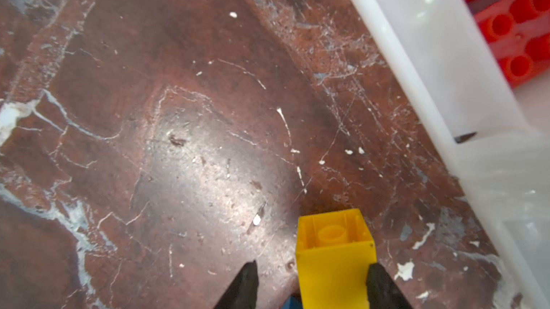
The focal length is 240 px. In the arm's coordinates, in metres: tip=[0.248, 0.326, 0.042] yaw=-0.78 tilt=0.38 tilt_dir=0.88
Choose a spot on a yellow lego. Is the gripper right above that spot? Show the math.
Yellow lego: at (333, 284)
Going straight down, the gripper lands at: (311, 269)
Offset right in the picture ~ 0.009 m
Offset up in the picture ~ -0.005 m
Picture right, in the arm's axes = (cos(yaw), sin(yaw)) = (cos(-0.78), sin(-0.78)) = (0.711, -0.703)
Picture up, in the arm's axes = (-sin(yaw), cos(yaw)) = (0.703, 0.711)
Move = offset right * picture right + offset up * picture up = 0.009 * (0.711, -0.703) + (-0.005) * (0.703, 0.711) = (0.003, -0.010) m
Target = tip + move = (0.248, 0.326) + (0.003, -0.010) = (0.251, 0.316) m
Length of the move = sqrt(0.003**2 + (-0.010)**2) = 0.010 m
Lined up (within 0.02 m)? 0.010 < 0.02, so yes
